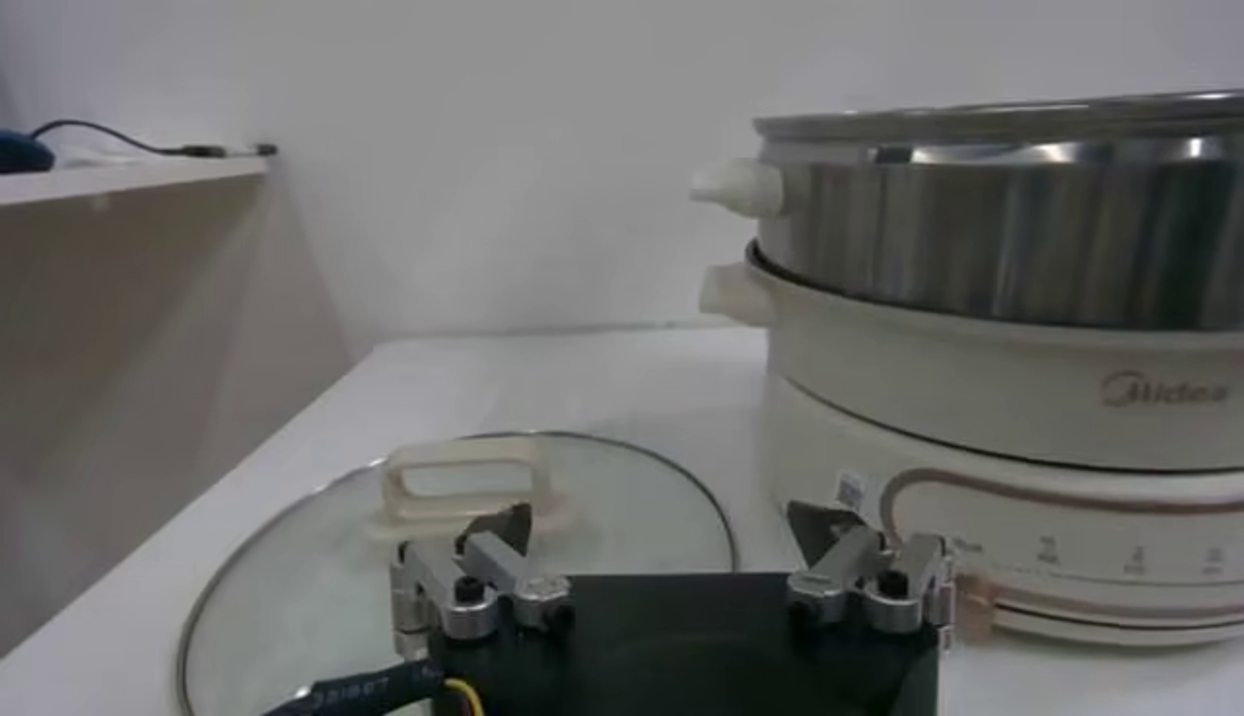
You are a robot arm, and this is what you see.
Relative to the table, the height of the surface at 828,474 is 56 mm.
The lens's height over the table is 229 mm.
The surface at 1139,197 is 194 mm above the table.
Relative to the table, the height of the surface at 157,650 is 0 mm.
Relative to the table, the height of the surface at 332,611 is 0 mm.
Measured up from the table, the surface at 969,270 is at 167 mm.
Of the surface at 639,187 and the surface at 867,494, the surface at 867,494 is lower.
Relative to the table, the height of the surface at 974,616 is 25 mm.
